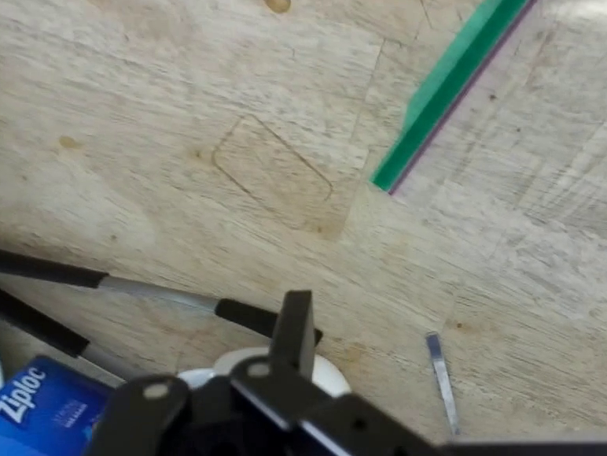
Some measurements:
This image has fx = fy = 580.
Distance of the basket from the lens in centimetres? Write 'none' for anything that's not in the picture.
none

how far the blue Ziploc box at pixel (42,413) from the point at (166,342)
I need it in centimetres. Write 'none' for anything that's not in the picture.
8.6

Using depth, how far is the point at (150,150) from the point at (472,140) in centimetres?
20.0

green strip visible? True or false?
true

Report the point-to-point distance between the point at (218,213) and the point at (553,414). I need it in centimetres.
27.2

